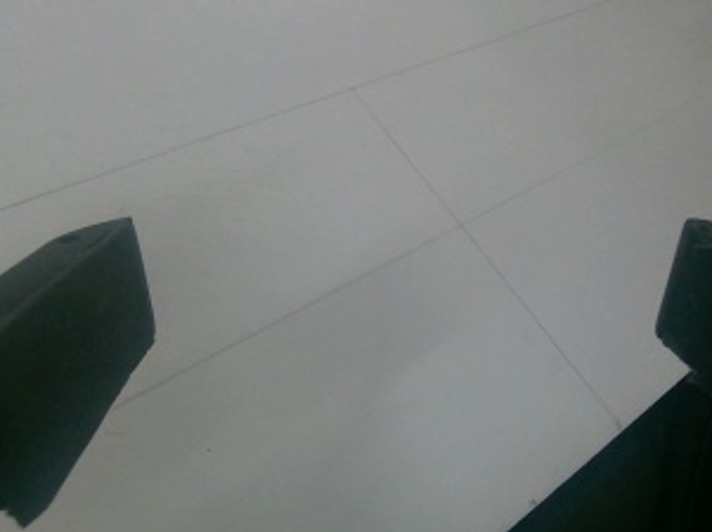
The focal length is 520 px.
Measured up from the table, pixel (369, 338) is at 0.0 cm.
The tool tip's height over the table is 9.5 cm.
